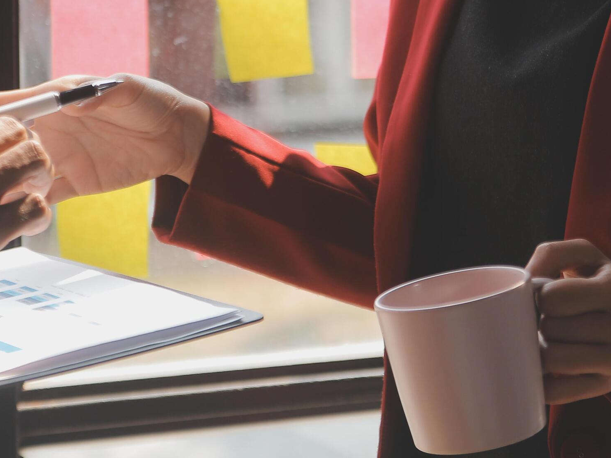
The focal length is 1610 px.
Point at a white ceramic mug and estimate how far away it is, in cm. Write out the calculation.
Position in the image: (467, 357)
Edges: (451, 271), (482, 450)
Apparent size = sqrt((482 - 451)^2 + (450 - 271)^2) = 182 px
Physical size ≈ 9.0 cm
Depth = focal length * physical size / apparent size = 1610 * 9.0 / 182 = 79.6 cm
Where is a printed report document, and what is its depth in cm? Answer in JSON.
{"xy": [13, 328], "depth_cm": 94.3}
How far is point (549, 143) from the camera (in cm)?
92.7
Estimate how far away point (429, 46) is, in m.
0.984
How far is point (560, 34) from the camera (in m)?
0.929
